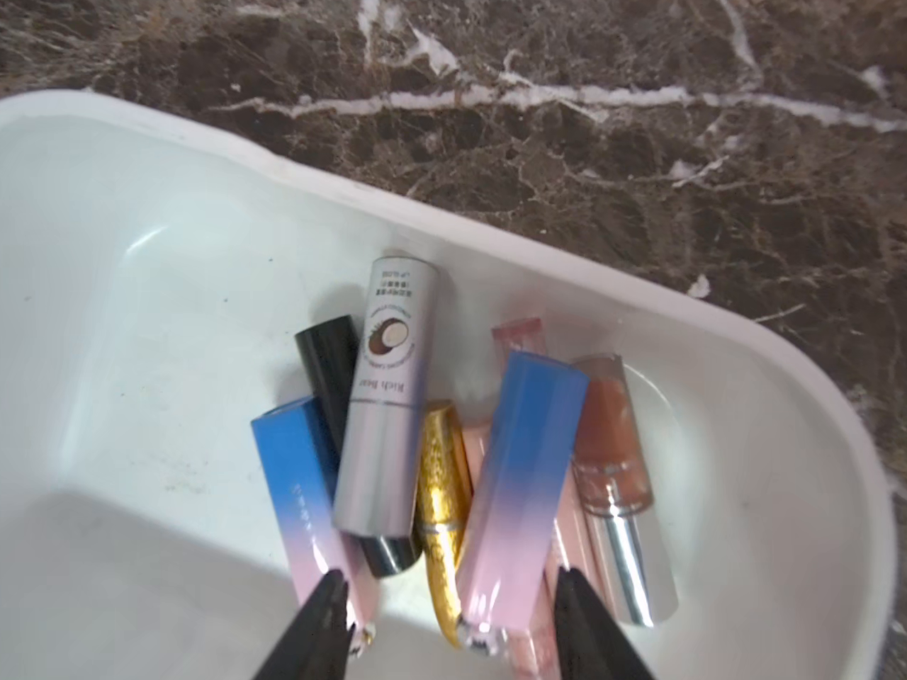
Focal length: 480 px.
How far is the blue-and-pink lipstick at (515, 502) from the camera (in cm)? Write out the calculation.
Physical size ≈ 2.3 cm
Opposite edges: (474, 492), (557, 512)
Size in the image = √((557 − 474)² + (512 − 492)²) = 85 px
Depth = focal length × physical size / size in the image = 480 × 2.3 / 85 = 13.0 cm
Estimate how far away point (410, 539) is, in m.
0.154
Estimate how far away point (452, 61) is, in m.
0.173
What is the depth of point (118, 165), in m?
0.136
